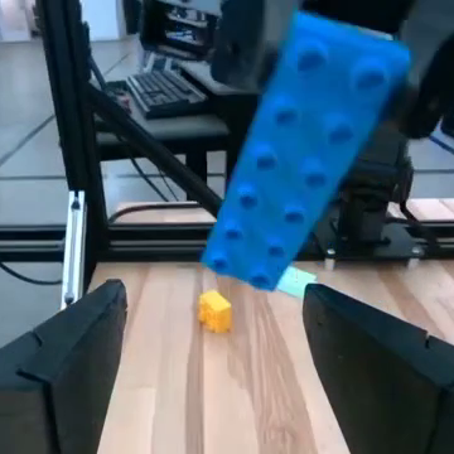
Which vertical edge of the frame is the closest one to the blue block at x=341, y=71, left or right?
right

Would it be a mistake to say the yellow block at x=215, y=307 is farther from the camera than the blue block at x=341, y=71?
no

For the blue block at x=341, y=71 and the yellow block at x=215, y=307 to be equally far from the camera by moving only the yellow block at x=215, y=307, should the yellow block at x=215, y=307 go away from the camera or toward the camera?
toward the camera

